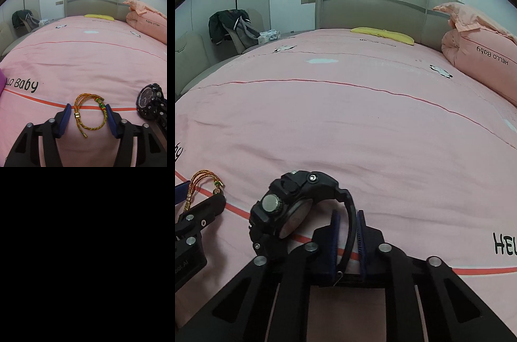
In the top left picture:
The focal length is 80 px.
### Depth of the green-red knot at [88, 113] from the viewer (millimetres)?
Approx. 107mm

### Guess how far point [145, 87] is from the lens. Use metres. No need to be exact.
Approx. 0.11m

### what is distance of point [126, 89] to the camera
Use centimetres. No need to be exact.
Approx. 13cm

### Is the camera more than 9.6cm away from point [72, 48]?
Yes

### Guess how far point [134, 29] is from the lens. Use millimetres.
Approx. 637mm

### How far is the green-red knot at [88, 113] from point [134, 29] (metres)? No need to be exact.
Approx. 1.09m

